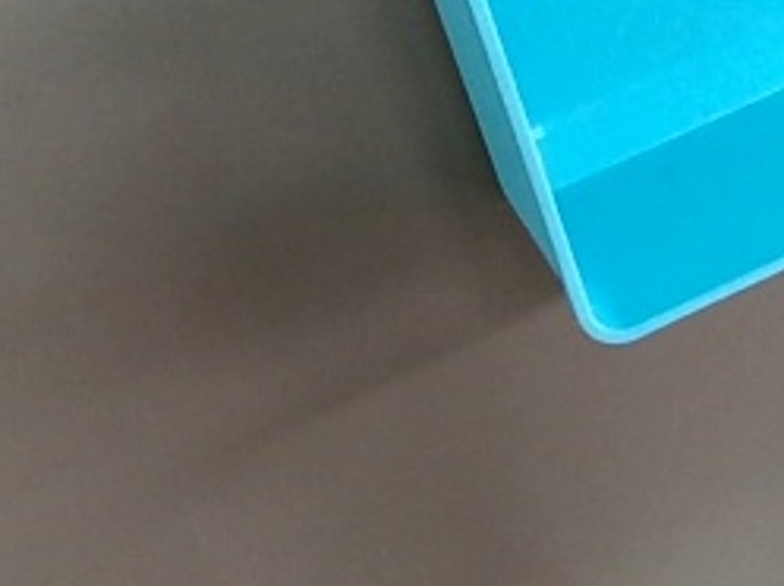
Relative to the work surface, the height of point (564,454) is 0.0 cm.
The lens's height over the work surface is 40.9 cm.
